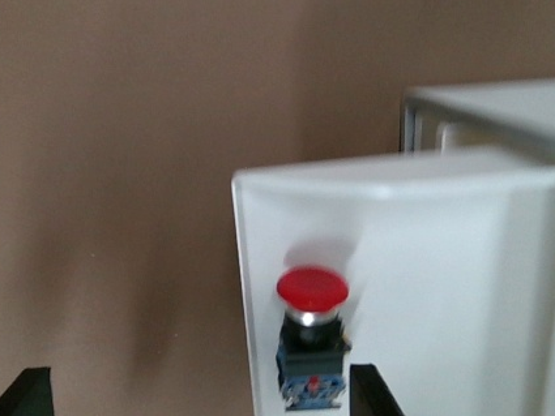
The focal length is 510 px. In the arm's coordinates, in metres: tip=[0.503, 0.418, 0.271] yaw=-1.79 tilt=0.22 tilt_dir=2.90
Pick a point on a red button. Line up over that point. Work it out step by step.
Red button: pixel (311, 288)
Where the gripper would land: (219, 152)
Offset right in the image: about 0.048 m
Offset up in the image: about -0.015 m
Image right, in the arm's axes = (cos(yaw), sin(yaw)) = (cos(-1.79), sin(-1.79)) = (-0.217, -0.976)
Image up, in the arm's axes = (-sin(yaw), cos(yaw)) = (0.976, -0.217)
Move = offset right * image right + offset up * image up = 0.048 * (-0.217, -0.976) + (-0.015) * (0.976, -0.217) = (-0.025, -0.044) m
New position = tip + move = (0.503, 0.418) + (-0.025, -0.044) = (0.478, 0.374) m
Length of the move = sqrt((-0.025)^2 + (-0.044)^2) = 0.051 m
Lined up before moving (within 0.02 m)? 0.051 >= 0.02, so no
